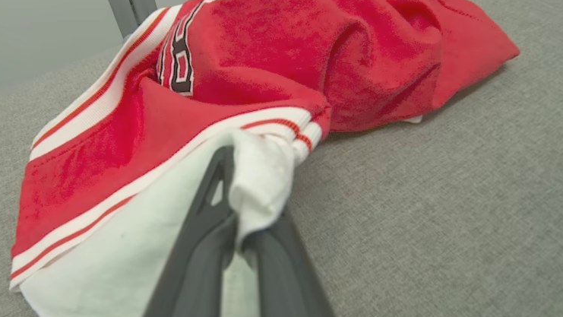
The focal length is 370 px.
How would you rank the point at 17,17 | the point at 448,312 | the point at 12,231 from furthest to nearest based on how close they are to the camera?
the point at 17,17 > the point at 12,231 > the point at 448,312

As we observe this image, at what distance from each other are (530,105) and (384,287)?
0.504ft

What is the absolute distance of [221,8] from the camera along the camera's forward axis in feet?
0.58

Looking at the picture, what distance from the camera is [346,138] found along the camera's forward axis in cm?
22.0

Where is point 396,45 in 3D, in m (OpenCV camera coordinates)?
(0.062, -0.062, 0.208)

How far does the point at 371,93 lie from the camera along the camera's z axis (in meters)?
0.20

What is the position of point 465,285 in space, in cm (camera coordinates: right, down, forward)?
(7.6, 5.3, 16.7)

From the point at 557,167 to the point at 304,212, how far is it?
133 mm

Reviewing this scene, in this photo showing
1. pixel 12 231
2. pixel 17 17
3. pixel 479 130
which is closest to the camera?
pixel 12 231

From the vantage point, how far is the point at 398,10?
0.755 feet

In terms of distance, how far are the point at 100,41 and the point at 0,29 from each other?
0.497 feet

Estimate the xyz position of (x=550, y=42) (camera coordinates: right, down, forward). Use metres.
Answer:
(0.190, -0.083, 0.281)

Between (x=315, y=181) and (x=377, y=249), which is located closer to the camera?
(x=377, y=249)

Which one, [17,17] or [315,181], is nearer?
[315,181]

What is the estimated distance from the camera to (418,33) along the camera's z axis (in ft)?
0.70

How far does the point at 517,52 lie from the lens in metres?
0.25

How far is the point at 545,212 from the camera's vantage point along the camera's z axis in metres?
0.19

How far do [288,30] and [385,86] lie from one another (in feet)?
0.20

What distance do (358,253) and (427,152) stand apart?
2.94 inches

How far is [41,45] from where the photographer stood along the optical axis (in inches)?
20.97

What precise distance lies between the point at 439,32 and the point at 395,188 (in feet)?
0.31

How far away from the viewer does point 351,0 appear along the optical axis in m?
0.21

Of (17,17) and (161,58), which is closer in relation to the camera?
(161,58)
